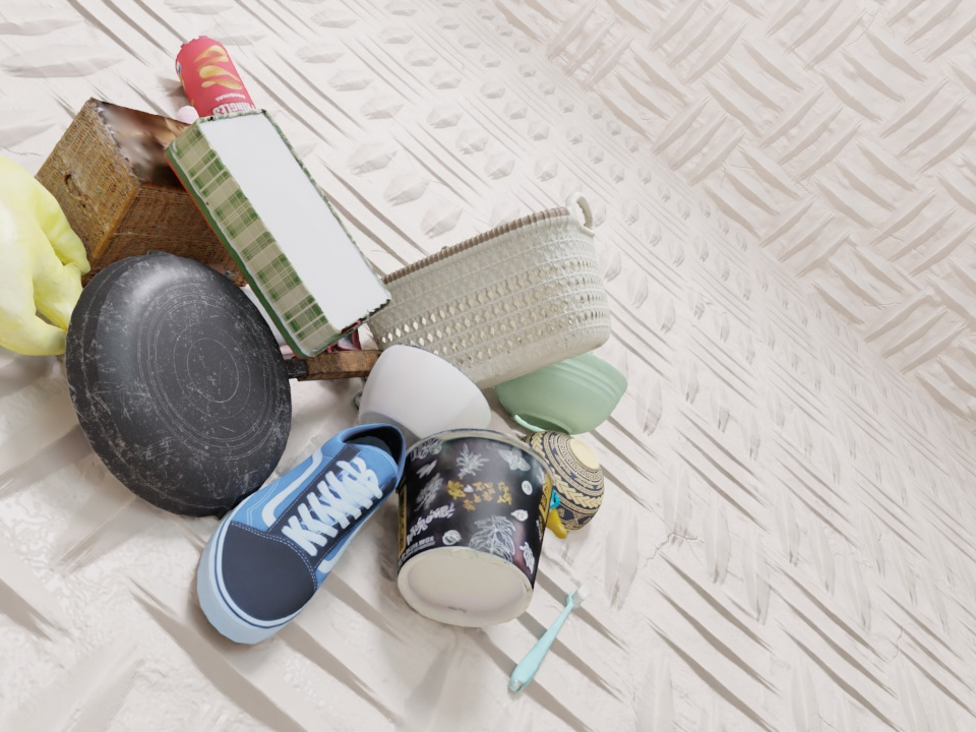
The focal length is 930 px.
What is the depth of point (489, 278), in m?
0.85
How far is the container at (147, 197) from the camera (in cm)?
82.4
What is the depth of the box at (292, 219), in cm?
77.0
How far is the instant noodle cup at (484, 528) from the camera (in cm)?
75.3
